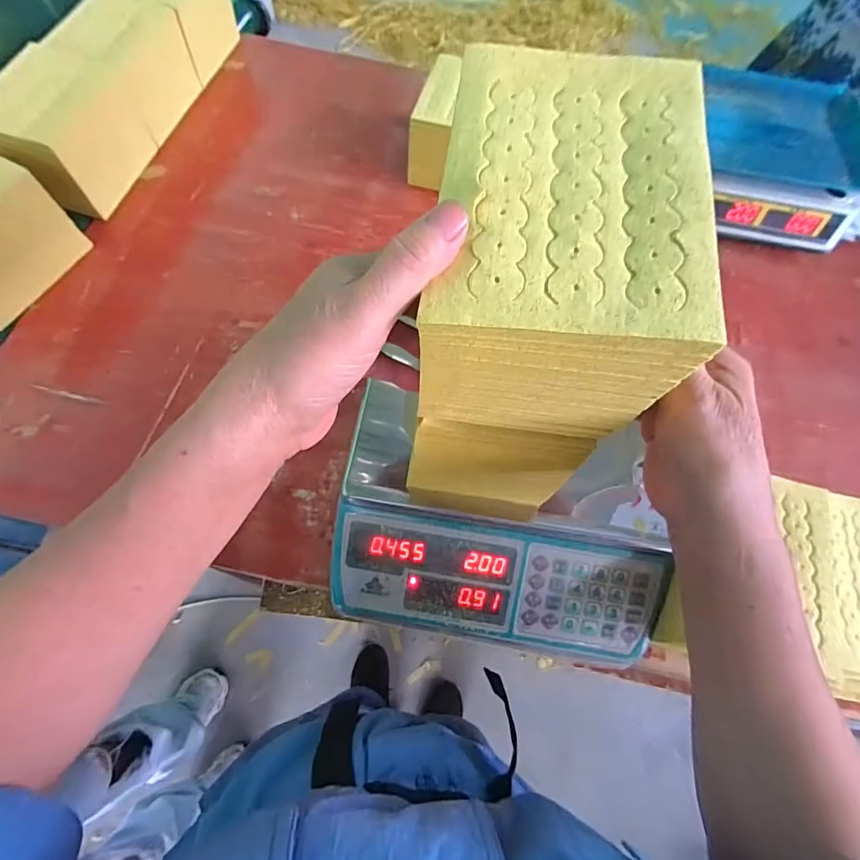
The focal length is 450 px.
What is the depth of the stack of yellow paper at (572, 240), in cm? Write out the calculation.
Opposite edges: (564, 51), (564, 436)
Physical span ≈ 20.8 cm
Span in pixels = 436 − 51 = 385 px
Distance = focal length × physical span / span in pixels = 450 × 20.8 / 385 = 24.3 cm
